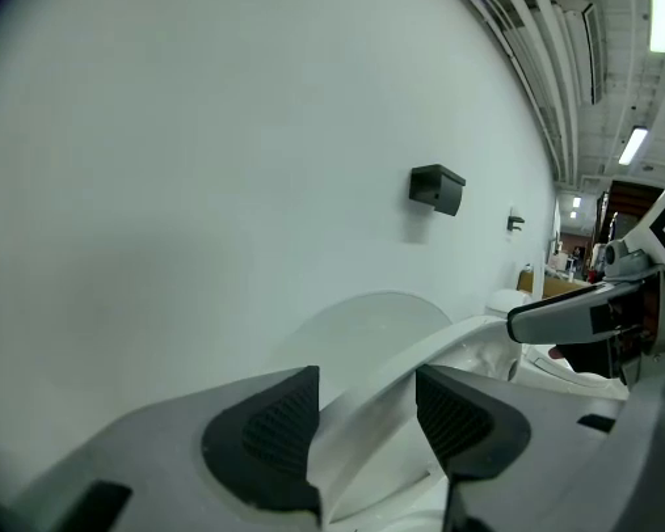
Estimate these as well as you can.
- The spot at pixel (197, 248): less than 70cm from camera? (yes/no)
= yes
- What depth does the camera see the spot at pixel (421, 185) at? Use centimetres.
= 52.5
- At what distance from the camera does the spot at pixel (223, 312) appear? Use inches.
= 15.5
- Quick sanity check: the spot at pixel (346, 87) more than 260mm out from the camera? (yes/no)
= yes
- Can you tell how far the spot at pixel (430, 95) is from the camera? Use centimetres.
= 51.2
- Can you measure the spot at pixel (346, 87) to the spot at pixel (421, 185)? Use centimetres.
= 33.7
